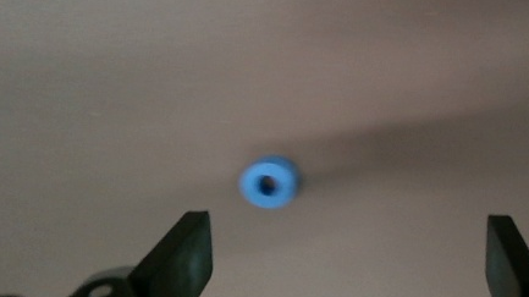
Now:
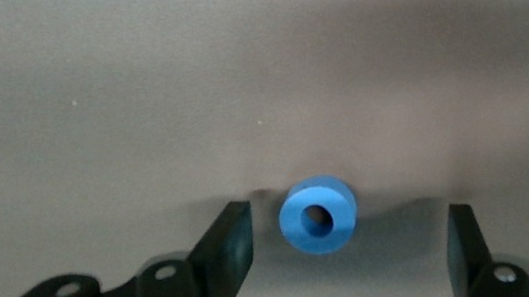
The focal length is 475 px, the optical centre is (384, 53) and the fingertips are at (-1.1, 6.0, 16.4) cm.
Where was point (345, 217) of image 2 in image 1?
[290, 182]
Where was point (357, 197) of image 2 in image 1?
[298, 169]
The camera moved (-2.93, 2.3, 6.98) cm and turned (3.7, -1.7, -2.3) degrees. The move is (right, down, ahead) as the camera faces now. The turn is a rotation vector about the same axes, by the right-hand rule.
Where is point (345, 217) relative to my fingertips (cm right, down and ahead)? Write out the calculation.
In image 1: (290, 182)
Lens distortion: small
Corrected for the turn = (290, 182) rotated by (-3.7, 1.7, 2.3) degrees = (297, 211)
Shift in x = 297 - 345 = -48 px
Pixels from centre = 297 - 384 = -87 px
Depth = (focal length * move right - pixels from centre * move ahead) / shift = (475 * (-2.93) - (-87) * 6.98) / (-48) = (-1391.75 - (-607.26)) / (-48) = -784.49 / (-48) = 16.3 cm
Right of the camera = (x - centre x) * depth / focal length = (345 - 384) * 16.3 / 475 = -1.3 cm
Down from the camera = (y - centre y) * depth / focal length = (217 - 53) * 16.3 / 475 = 5.6 cm
Offset = (right, down, depth) - fingertips = (-1.3, 5.6, 16.3) - (-1.1, 6.0, 16.4) = (-0.2, -0.4, -0.1) cm
Between the fingers? yes
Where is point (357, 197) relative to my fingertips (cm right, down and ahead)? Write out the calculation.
In image 1: (298, 169)
Lens distortion: small
Corrected for the turn = (298, 169) rotated by (-3.7, 1.7, 2.3) degrees = (306, 198)
Shift in x = 306 - 357 = -51 px
Pixels from centre = 306 - 384 = -78 px
Depth = (focal length * move right - pixels from centre * move ahead) / shift = (475 * (-2.93) - (-78) * 6.98) / (-51) = (-1391.75 - (-544.44)) / (-51) = -847.31 / (-51) = 16.6 cm
Right of the camera = (x - centre x) * depth / focal length = (357 - 384) * 16.6 / 475 = -0.9 cm
Down from the camera = (y - centre y) * depth / focal length = (197 - 53) * 16.6 / 475 = 5.0 cm
Offset = (right, down, depth) - fingertips = (-0.9, 5.0, 16.6) - (-1.1, 6.0, 16.4) = (0.2, -1.0, 0.2) cm
Between the fingers? yes
